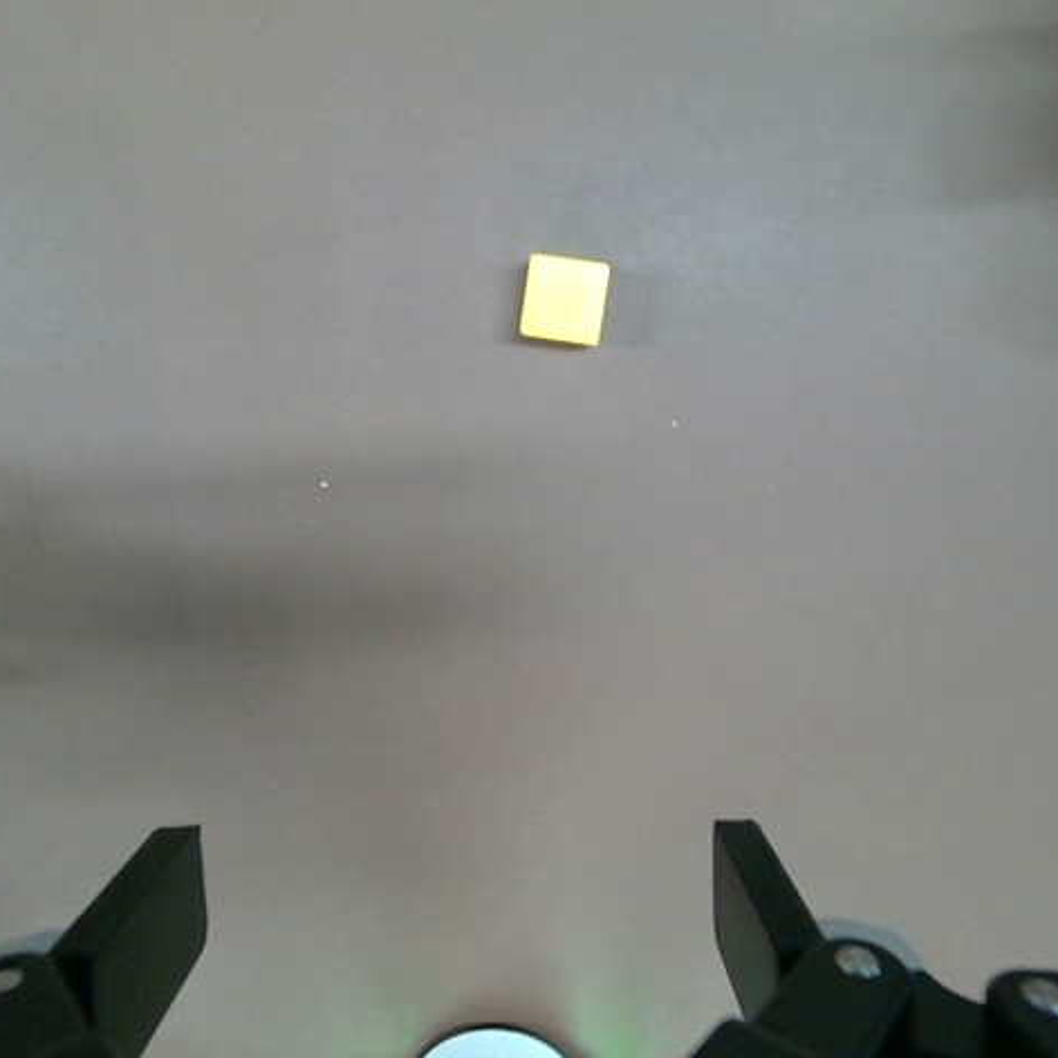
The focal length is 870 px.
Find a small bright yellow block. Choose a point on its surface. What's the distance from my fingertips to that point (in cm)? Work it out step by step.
Where the fingertips would meet: at (459, 839), depth: about 16.4 cm
Small bright yellow block: at (563, 308), depth: about 53.3 cm
Forward = object depth - fingertip depth = 53.3 - 16.4 = 36.9 cm
Right of the fingertips: about 4.0 cm
Down from the fingertips: about -19.2 cm
Straight-line distance = sqrt(forward^2 + right^2 + down^2) = sqrt(36.9^2 + 4.0^2 + (-19.2)^2) = 41.8 cm
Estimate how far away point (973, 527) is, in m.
0.606
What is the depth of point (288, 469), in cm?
60.8
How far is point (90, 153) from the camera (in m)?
0.565
